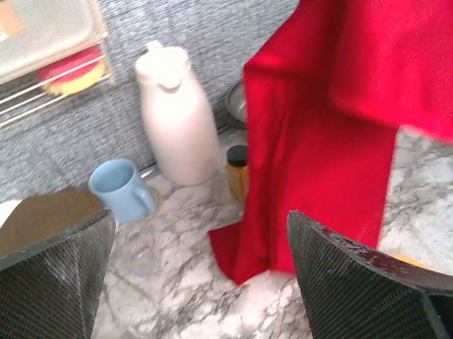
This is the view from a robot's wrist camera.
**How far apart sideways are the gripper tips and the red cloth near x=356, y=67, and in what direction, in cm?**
right by 9.0 cm

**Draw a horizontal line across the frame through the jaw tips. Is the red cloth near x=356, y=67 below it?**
no

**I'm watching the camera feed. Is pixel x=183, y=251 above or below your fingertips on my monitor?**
below

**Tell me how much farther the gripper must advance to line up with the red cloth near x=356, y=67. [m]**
around 0.071 m

